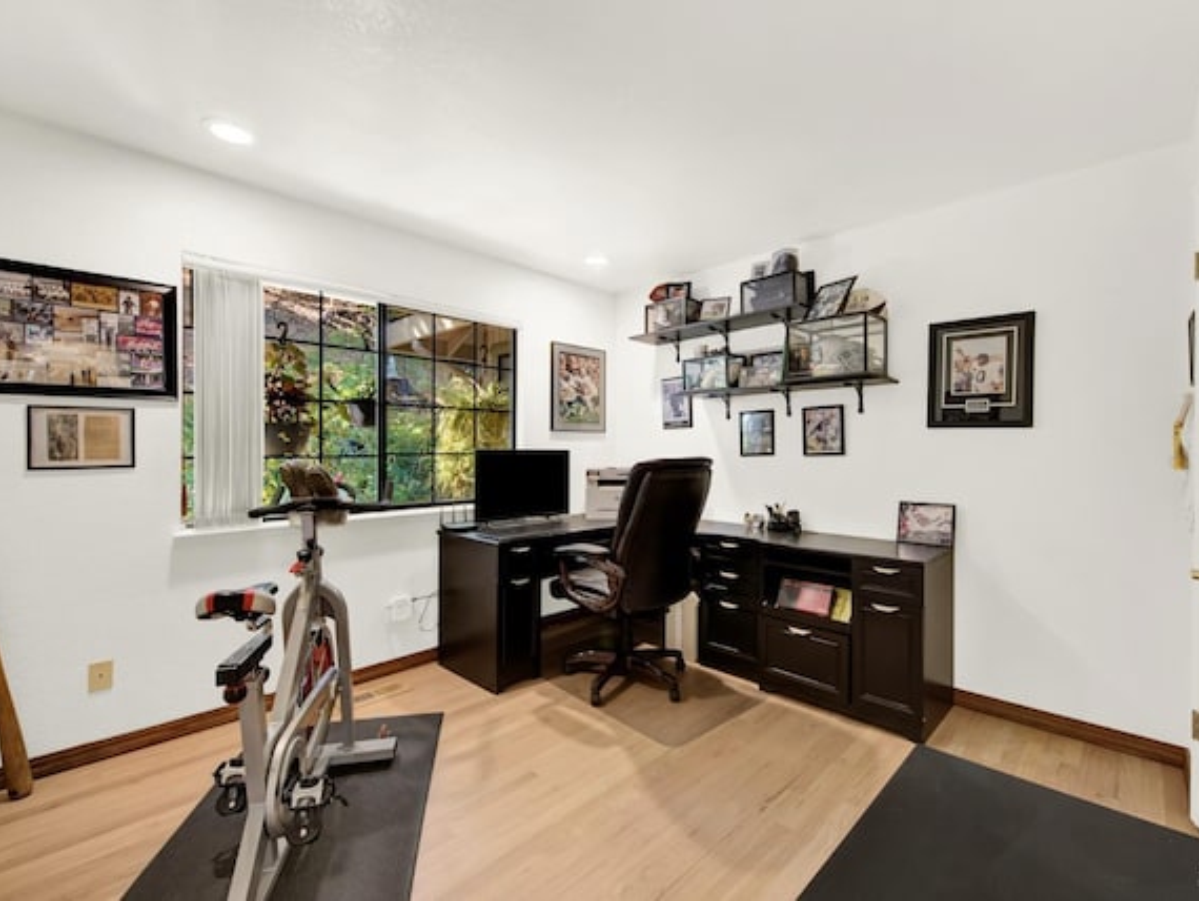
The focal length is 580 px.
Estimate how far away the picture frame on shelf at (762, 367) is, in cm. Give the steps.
Opposite edges: (743, 374), (783, 373)
Real size ≈ 24.9 cm
Size in the image = √((783 - 743)² + (374 - 373)²) = 40 px
Depth = focal length · real size / size in the image = 580 · 24.9 / 40 = 361.1 cm
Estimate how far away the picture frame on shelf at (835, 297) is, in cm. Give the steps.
Opposite edges: (806, 318), (856, 276)
Real size ≈ 36.8 cm
Size in the image = √((856 - 806)² + (318 - 276)²) = 65 px
Depth = focal length · real size / size in the image = 580 · 36.8 / 65 = 328.4 cm
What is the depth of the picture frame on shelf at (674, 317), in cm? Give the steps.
Opposite edges: (644, 319), (697, 308)
Real size ≈ 36.8 cm
Size in the image = √((697 - 644)² + (319 - 308)²) = 54 px
Depth = focal length · real size / size in the image = 580 · 36.8 / 54 = 395.3 cm
